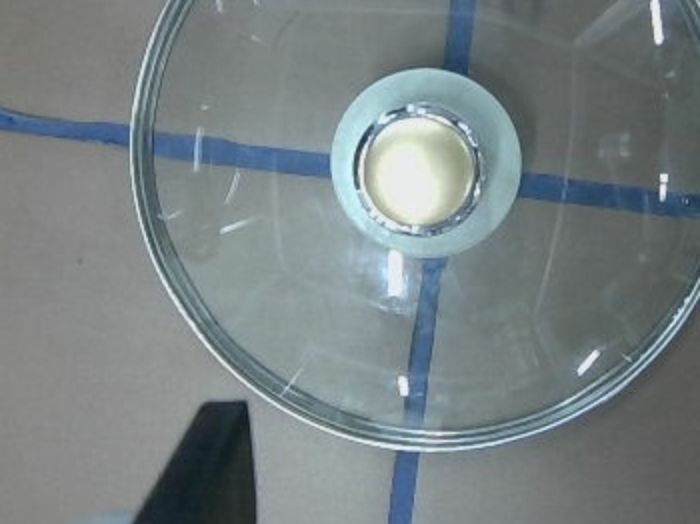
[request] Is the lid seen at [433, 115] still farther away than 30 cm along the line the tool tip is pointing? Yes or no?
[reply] no
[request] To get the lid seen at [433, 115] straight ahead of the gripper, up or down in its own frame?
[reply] up
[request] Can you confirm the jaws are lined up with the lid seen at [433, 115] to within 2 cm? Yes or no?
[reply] no
